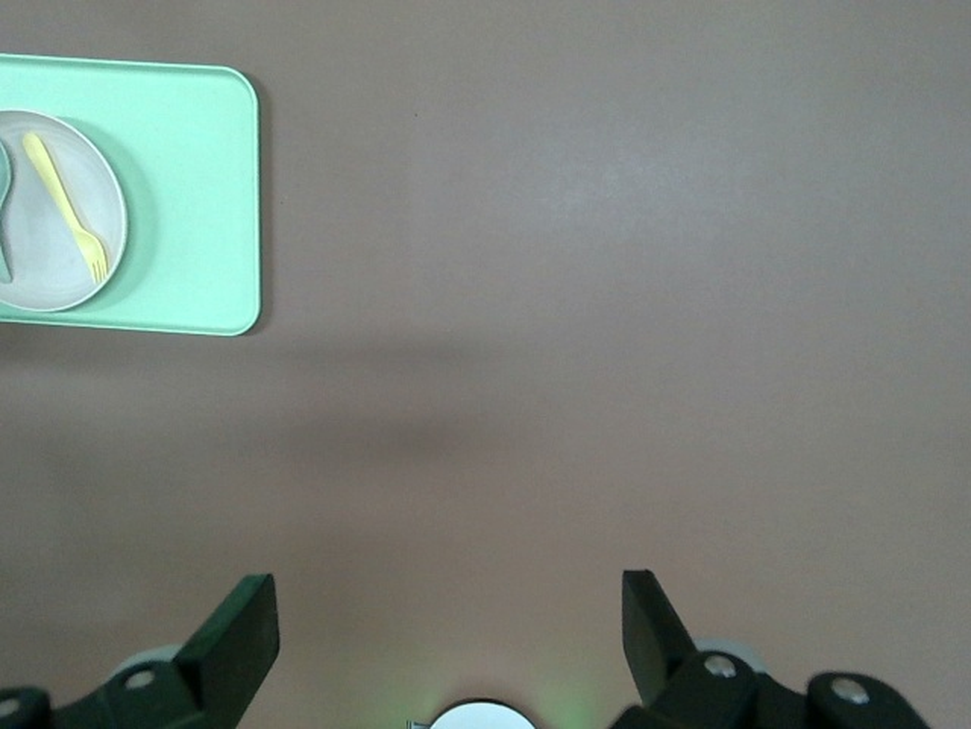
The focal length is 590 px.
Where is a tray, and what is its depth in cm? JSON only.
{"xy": [173, 128], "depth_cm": 58.8}
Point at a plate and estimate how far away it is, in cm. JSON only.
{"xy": [49, 269], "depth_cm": 61.7}
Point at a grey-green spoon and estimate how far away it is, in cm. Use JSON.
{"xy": [5, 272], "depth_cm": 61.4}
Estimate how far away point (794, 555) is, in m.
0.641
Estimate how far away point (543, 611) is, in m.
0.668
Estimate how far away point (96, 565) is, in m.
0.684
